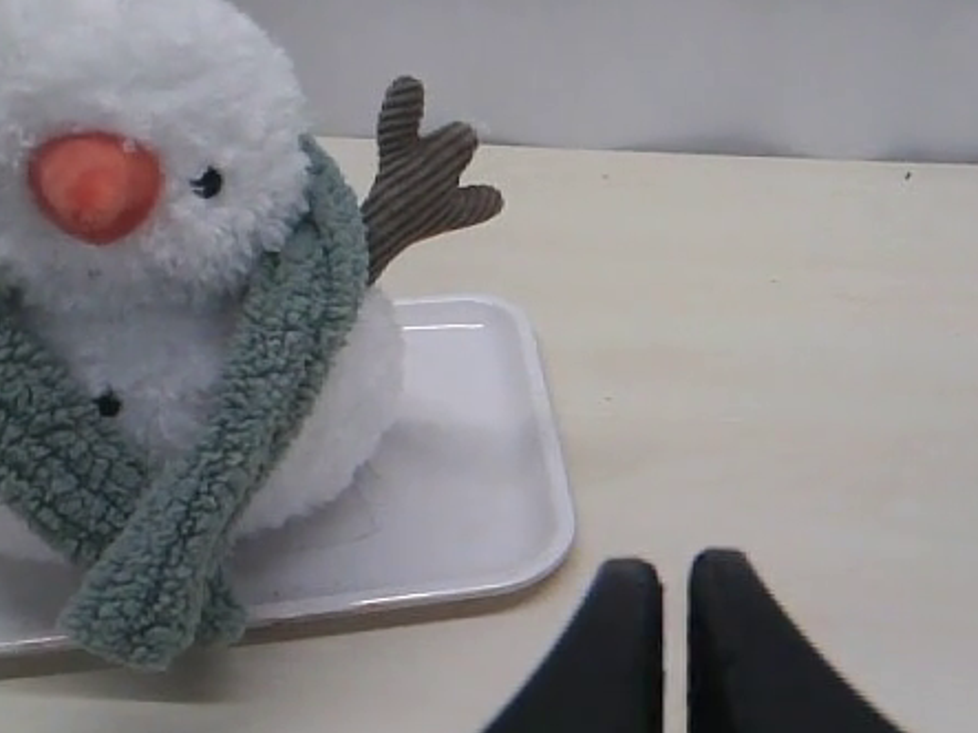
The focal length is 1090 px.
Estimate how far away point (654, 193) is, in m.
0.657
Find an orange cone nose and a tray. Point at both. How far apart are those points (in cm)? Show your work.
Orange cone nose: pixel (96, 182), depth: about 27.3 cm
Tray: pixel (460, 513), depth: about 40.7 cm
Gap across the image: about 12.1 cm
Depth gap = 40.7 - 27.3 = 13.4 cm
Total distance = sqrt(gap across the image^2 + depth gap^2) = sqrt(12.1^2 + 13.4^2) = 18.1 cm
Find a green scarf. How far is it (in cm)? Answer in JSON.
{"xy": [144, 533], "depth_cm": 29.0}
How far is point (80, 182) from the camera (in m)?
0.272
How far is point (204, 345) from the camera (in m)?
0.319
